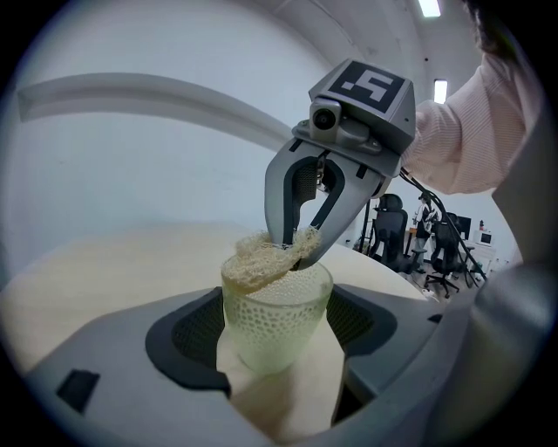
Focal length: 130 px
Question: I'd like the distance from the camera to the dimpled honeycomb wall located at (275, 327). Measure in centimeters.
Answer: 6.2 centimeters

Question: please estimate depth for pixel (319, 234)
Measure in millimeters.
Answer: 84 millimeters

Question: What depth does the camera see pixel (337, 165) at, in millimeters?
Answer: 90 millimeters

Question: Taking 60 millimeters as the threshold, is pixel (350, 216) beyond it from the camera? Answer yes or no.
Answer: yes

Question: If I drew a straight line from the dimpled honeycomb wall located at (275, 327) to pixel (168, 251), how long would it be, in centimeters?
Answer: 34.2 centimeters

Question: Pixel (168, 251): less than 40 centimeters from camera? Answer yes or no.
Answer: yes

